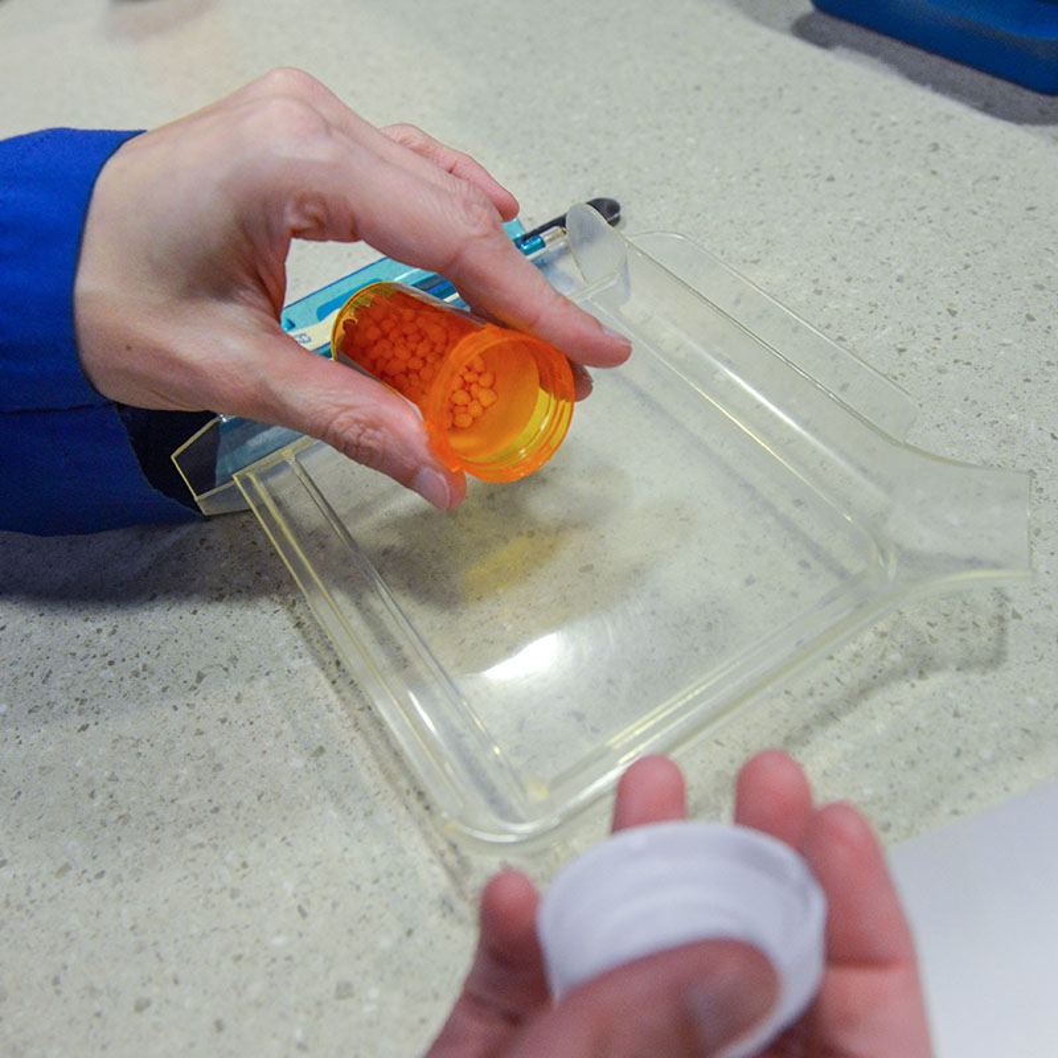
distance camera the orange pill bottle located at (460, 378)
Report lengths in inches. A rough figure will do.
I'd say 14 in.
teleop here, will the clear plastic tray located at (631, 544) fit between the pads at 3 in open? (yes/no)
no
